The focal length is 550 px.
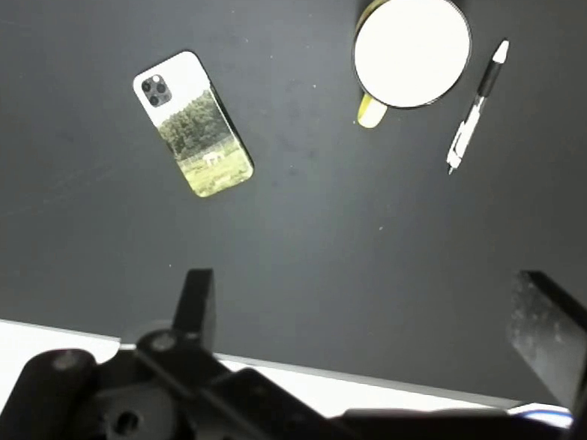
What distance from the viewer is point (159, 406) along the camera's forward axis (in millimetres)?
112

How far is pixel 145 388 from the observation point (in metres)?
0.109

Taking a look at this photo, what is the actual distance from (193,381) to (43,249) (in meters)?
0.646

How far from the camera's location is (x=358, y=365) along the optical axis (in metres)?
0.732

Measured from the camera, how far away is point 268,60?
0.556 m

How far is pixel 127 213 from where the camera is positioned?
64.3cm

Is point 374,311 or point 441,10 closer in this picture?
point 441,10

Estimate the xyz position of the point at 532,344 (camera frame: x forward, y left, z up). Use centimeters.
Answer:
(15.1, -6.4, -3.3)

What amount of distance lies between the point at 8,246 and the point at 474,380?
62.4 centimetres

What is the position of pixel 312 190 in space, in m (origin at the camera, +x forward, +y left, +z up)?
(0.619, -0.020, 0.034)

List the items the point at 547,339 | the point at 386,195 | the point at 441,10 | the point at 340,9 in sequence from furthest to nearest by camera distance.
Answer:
the point at 386,195
the point at 340,9
the point at 441,10
the point at 547,339

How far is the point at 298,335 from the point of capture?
71.3 centimetres

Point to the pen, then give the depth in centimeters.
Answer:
(477,106), 56.5 centimeters

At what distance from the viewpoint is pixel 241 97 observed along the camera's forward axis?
575mm

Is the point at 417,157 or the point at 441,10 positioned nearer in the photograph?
the point at 441,10

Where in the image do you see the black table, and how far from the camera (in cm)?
(342,238), 64.5 cm

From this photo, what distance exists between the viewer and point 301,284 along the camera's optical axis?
677 mm

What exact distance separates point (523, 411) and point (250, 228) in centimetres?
44.2

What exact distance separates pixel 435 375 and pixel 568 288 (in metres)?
0.196
